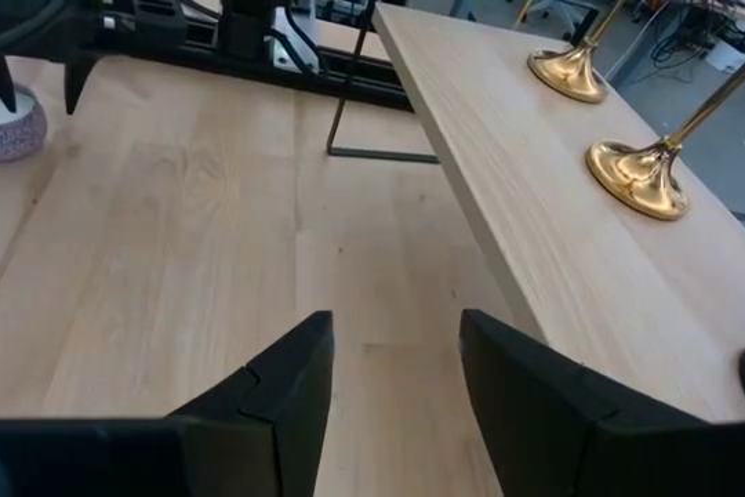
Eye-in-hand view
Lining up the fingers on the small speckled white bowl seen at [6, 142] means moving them 10 in left and 1 in up.
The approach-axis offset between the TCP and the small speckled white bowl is 9 in.
